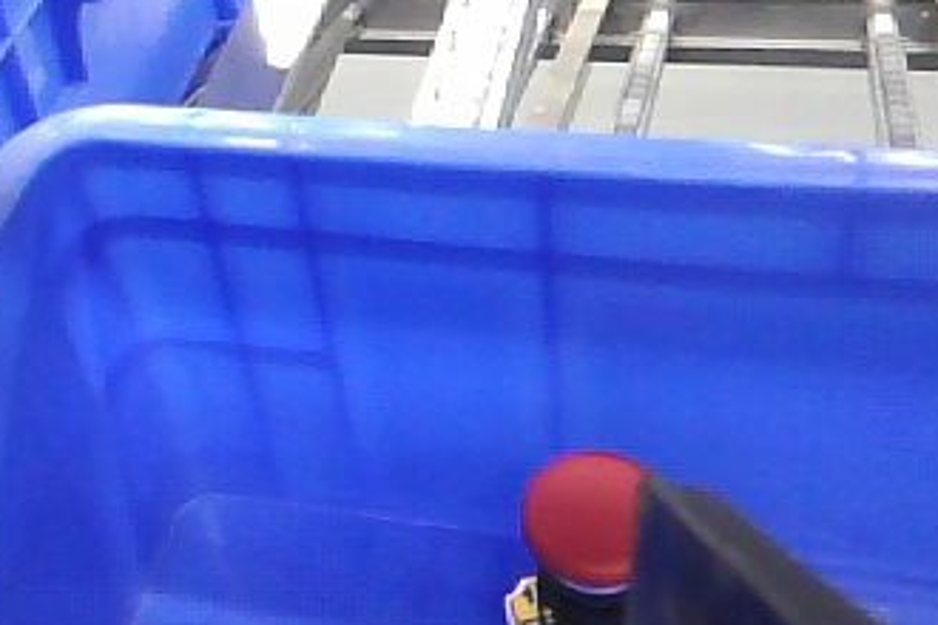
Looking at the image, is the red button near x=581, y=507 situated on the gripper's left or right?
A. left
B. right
B.
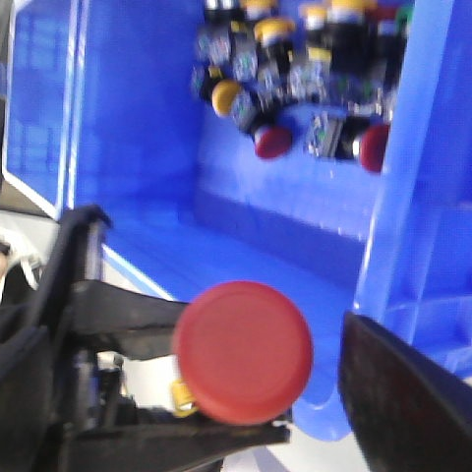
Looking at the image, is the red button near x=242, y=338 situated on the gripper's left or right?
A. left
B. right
B.
